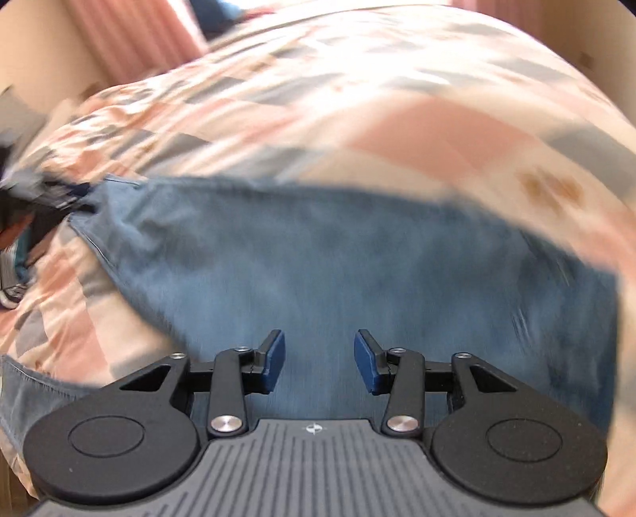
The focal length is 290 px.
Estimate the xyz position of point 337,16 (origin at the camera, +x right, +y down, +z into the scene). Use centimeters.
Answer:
(8.3, -87.2, 75.8)

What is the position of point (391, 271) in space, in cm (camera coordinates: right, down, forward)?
(6.5, 0.4, 23.9)

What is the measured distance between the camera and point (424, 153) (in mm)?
279

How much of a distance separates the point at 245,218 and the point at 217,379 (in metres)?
0.274

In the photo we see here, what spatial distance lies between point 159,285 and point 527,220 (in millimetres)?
389

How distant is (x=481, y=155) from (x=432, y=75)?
0.169m

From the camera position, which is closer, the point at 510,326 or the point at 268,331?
the point at 510,326

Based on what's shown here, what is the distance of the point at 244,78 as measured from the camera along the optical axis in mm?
621

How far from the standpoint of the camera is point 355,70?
0.466m

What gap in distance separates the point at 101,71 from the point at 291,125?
2138mm

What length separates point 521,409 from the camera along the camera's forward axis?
0.052 metres

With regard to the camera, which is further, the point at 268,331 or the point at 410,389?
the point at 268,331

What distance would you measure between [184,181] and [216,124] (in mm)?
175

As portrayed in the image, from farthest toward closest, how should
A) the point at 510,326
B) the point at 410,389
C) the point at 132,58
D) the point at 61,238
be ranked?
the point at 132,58 → the point at 61,238 → the point at 510,326 → the point at 410,389

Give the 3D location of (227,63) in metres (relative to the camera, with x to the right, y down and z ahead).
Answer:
(-0.269, -0.631, 0.734)

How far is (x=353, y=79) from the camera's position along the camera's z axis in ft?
1.433

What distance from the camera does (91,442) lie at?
0.040 metres

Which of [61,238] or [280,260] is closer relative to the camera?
[280,260]

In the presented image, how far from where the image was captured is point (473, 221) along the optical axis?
239mm

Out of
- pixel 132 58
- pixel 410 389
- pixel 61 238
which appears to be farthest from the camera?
pixel 132 58

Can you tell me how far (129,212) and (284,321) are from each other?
344 millimetres

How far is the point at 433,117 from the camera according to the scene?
28.9cm

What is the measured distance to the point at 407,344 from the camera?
202mm
